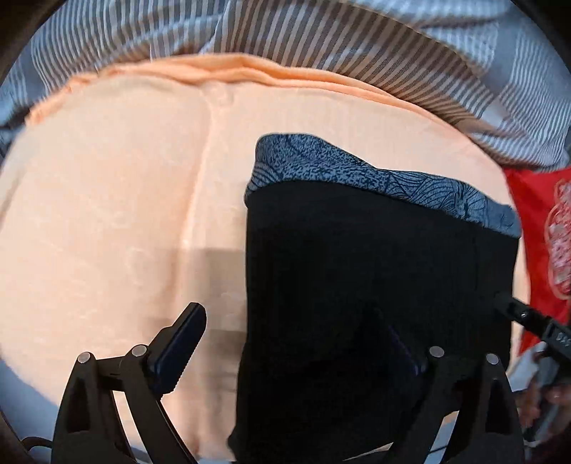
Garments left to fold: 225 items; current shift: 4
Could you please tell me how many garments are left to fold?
There are 225 items left to fold.
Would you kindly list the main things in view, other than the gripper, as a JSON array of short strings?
["black fabric item with grey-blue patterned band", "peach-orange cloth", "striped fabric", "red patterned fabric"]
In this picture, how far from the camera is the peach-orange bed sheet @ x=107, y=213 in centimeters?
15.2 cm
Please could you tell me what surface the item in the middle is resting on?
A peach-orange cloth
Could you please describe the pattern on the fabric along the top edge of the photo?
It has narrow light and dark stripes.
